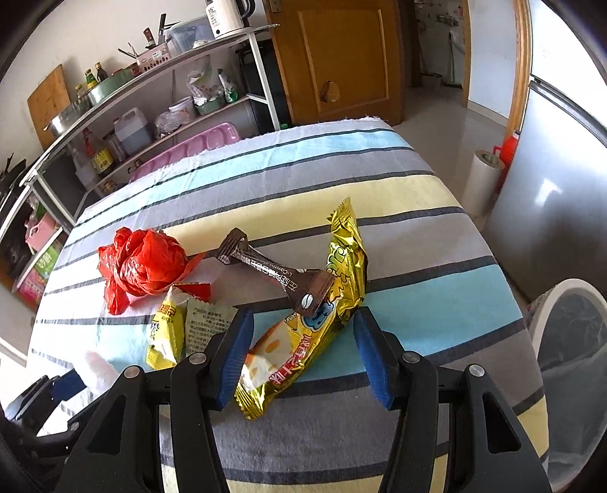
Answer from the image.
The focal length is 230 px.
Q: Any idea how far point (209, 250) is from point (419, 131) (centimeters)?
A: approx. 158.6 centimeters
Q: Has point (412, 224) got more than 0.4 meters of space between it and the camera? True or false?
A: false
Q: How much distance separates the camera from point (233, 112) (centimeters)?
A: approx. 101.6 centimeters
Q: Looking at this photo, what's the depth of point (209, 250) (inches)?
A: approx. 7.0 inches
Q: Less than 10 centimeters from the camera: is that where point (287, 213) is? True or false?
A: false
